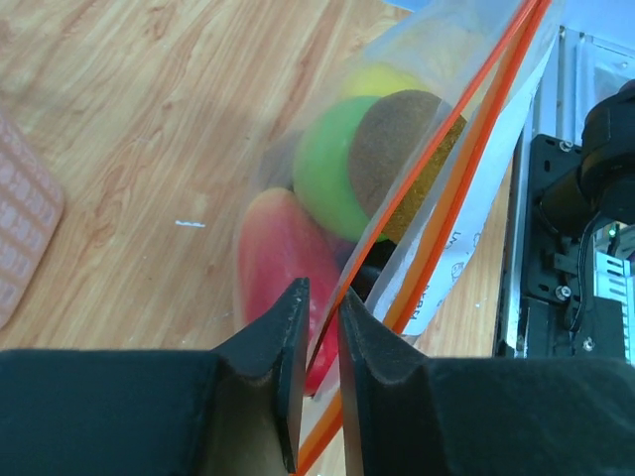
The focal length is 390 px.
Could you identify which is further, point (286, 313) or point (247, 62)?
point (247, 62)

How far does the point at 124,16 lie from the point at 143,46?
0.164 feet

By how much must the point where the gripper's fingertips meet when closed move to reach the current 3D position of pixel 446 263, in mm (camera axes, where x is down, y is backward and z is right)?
(-9, -11, 52)

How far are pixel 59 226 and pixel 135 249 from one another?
6.9cm

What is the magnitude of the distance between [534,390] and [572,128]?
1.780 feet

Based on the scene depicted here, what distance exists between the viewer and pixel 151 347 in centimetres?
30.7

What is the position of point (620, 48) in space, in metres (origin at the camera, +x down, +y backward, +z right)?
(-0.271, -0.537, 0.416)

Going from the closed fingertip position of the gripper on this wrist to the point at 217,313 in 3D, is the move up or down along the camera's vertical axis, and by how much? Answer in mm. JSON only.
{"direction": "down", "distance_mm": 42}

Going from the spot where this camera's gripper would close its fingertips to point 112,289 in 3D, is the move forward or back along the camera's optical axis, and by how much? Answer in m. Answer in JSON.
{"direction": "forward", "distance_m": 0.171}

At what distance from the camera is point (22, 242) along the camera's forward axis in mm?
279

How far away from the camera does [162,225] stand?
1.139 feet

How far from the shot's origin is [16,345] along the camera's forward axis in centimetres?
29.4

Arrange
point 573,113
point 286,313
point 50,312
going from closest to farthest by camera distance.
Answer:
point 286,313 < point 50,312 < point 573,113

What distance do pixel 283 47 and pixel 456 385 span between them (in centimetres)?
48.4

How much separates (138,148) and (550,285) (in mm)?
421

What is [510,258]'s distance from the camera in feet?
1.263

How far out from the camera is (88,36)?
0.415 m

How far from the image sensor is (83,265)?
1.063 ft

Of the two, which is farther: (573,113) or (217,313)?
(573,113)

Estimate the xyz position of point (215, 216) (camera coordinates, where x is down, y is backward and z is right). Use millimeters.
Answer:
(-23, -358, -100)

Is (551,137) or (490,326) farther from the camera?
(551,137)

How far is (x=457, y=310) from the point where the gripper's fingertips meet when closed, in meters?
0.247

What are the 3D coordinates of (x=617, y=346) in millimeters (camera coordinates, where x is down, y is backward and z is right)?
(99, -361, 278)

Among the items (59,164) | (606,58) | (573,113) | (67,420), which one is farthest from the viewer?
(606,58)

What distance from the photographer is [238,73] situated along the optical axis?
1.395ft

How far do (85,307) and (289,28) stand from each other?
37.7cm

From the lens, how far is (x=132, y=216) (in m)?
0.346
